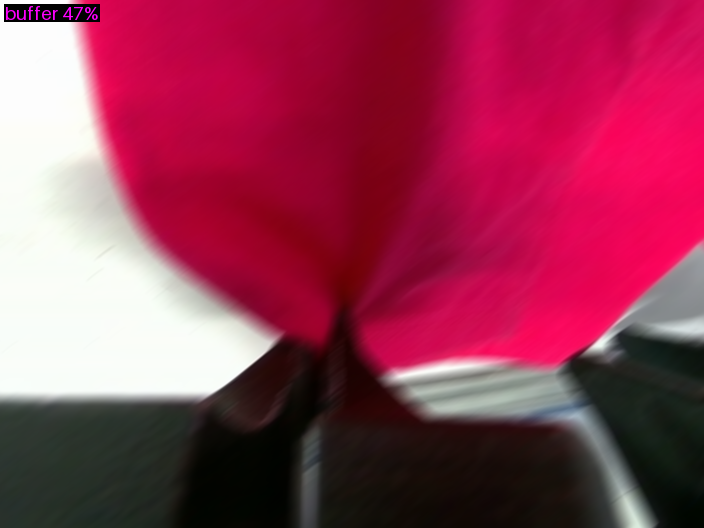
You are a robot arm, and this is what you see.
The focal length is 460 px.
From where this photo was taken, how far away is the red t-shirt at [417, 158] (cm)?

roughly 11.2 centimetres

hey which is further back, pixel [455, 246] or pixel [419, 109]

pixel [455, 246]

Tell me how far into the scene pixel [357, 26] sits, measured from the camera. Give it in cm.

roughly 8.7 centimetres

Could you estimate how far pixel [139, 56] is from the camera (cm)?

roughly 8.2 centimetres

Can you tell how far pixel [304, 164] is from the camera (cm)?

roughly 10.7 centimetres

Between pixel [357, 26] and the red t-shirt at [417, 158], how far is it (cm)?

roughly 3.5 centimetres

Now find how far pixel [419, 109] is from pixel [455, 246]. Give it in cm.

roughly 5.0 centimetres

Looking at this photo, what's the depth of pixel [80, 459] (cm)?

roughly 3.0 centimetres

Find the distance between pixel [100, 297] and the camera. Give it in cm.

roughly 12.3 centimetres

